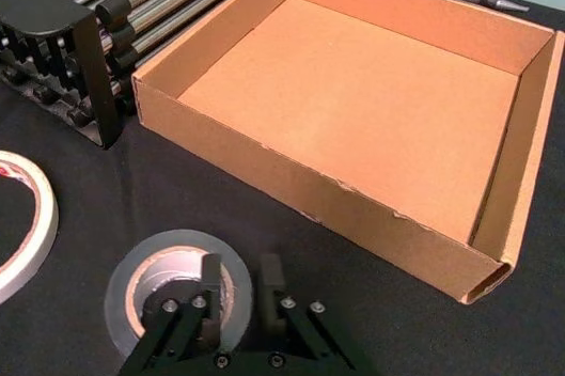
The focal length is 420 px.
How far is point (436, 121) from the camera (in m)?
0.27
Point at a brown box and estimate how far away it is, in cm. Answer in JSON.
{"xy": [380, 104], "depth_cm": 28.1}
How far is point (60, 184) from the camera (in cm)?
23.3
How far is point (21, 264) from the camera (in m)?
0.19
